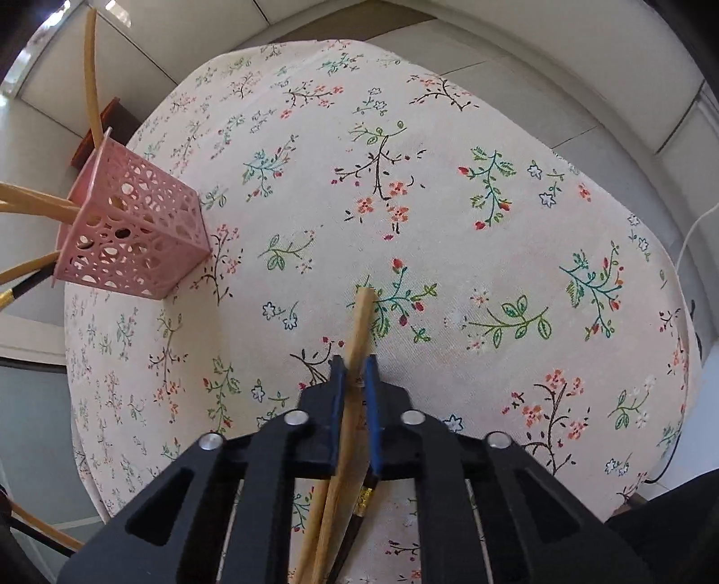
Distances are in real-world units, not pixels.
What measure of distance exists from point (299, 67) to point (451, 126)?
0.18m

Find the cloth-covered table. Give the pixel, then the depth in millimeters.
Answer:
[494,225], 126 millimeters

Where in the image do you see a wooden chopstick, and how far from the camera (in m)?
(360, 324), 0.133 m

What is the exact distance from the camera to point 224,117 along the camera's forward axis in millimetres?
211

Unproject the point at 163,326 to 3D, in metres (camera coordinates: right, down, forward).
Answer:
(-0.151, 0.023, 0.179)

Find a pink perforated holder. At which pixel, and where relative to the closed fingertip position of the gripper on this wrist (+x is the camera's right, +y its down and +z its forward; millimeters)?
(130, 238), offset (-130, -70, -11)

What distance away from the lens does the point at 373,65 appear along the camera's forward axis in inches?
6.74

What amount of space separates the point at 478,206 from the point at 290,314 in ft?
0.38

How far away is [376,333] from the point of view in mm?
133

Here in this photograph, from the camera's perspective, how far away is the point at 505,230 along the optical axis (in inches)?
4.87

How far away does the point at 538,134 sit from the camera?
378 millimetres

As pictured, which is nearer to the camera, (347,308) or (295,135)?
(347,308)

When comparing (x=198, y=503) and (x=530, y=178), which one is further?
(x=530, y=178)

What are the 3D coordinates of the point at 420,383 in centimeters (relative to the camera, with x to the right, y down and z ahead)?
(3.1, 4.1, 12.3)

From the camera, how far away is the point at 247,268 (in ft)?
0.53

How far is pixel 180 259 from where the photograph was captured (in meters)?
0.16

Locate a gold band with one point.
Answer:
(364, 499)

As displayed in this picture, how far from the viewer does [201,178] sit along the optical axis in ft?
0.65

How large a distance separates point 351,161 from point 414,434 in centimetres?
15.0

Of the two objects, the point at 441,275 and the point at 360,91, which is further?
the point at 360,91

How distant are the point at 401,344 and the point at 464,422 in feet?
0.16
